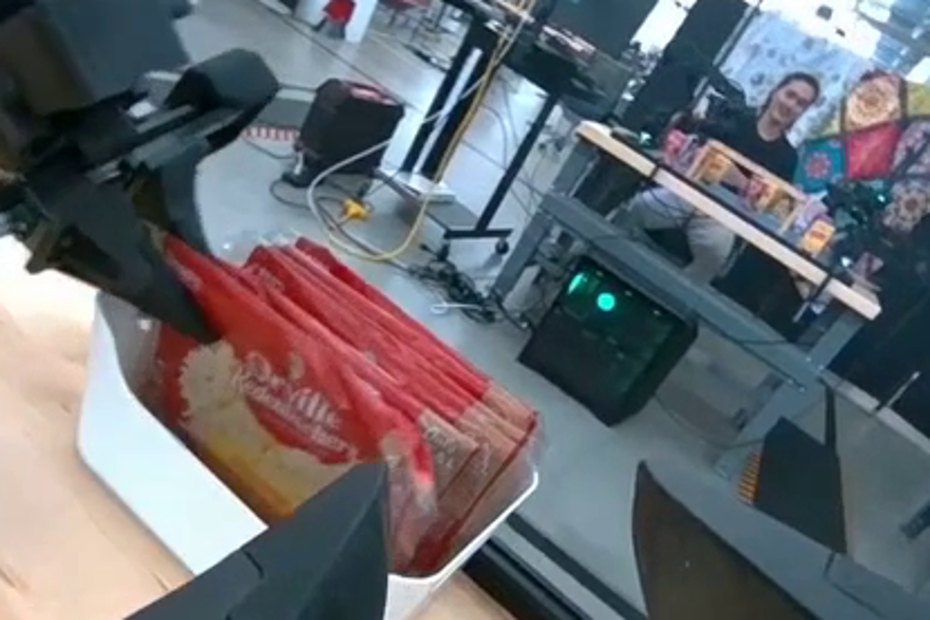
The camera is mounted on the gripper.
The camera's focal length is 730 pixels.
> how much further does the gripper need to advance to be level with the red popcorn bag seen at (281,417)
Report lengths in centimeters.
19.3 centimeters
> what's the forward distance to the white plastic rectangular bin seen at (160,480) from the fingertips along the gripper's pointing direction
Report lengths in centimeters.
18.1 centimeters
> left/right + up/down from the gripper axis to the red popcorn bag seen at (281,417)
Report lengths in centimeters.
Left by 8.3 centimeters, down by 7.6 centimeters
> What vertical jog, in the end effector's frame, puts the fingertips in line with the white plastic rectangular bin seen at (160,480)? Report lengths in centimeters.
Down by 10.0 centimeters
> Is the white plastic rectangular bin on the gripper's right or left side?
Left
